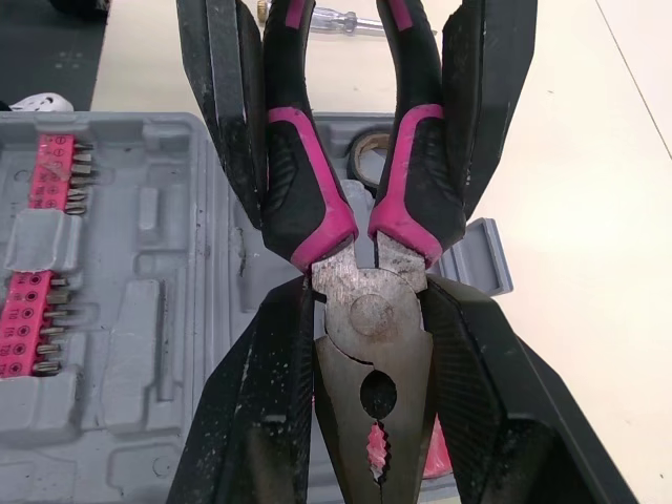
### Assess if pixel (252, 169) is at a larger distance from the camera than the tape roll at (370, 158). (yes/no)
no

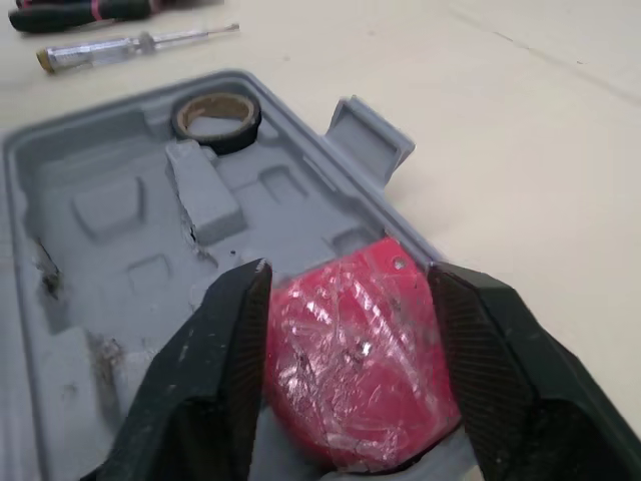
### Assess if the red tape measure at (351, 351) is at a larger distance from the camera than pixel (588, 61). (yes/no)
no

